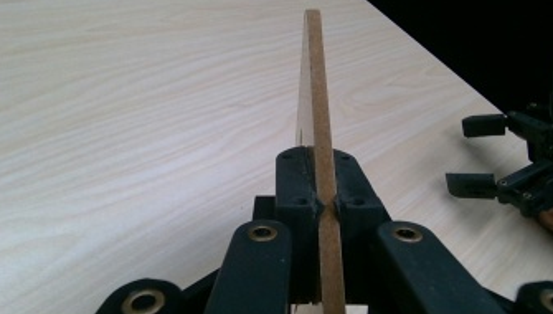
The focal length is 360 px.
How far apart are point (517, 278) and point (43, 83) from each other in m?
0.423

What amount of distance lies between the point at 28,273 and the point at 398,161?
306 mm

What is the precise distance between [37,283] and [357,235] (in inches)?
7.70

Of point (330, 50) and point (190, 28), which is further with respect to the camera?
point (330, 50)

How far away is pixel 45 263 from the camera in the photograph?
0.203 metres

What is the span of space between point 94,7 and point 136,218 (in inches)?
9.54

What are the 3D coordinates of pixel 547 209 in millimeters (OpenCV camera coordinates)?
(218, 42, 282)

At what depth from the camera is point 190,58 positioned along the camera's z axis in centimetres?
35.3

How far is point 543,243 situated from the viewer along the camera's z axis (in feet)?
1.120

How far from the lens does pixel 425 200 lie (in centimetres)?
32.9

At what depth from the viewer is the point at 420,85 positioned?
0.459m

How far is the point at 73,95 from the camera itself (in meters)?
0.283

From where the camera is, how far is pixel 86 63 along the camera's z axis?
308 millimetres

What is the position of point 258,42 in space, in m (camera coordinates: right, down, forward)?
(-0.020, -0.130, 0.407)

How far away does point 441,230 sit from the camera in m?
0.311

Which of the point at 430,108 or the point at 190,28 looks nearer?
the point at 190,28

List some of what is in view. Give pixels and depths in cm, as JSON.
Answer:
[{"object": "thin brown board", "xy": [316, 103], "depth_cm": 9.9}]

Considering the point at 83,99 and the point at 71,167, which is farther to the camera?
the point at 83,99
